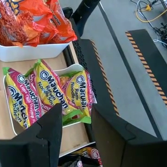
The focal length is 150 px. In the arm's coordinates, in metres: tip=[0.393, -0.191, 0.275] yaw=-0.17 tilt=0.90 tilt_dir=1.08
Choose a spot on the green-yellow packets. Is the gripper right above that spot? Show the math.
Green-yellow packets: pixel (47, 95)
Going straight down, the gripper lands at: (21, 145)
Offset right in the picture ≈ 0.029 m
Offset up in the picture ≈ 0.094 m
Picture right, in the arm's axes = (cos(yaw), sin(yaw)) = (cos(-0.17), sin(-0.17)) = (0.986, -0.169)
Picture up, in the arm's axes = (-sin(yaw), cos(yaw)) = (0.169, 0.986)
Move = offset right * picture right + offset up * picture up = 0.029 * (0.986, -0.169) + 0.094 * (0.169, 0.986) = (0.044, 0.088) m
Target = tip + move = (0.393, -0.191) + (0.044, 0.088) = (0.437, -0.103) m
Length of the move = sqrt(0.044^2 + 0.088^2) = 0.098 m
Lined up (within 0.02 m)? 0.098 >= 0.02, so no
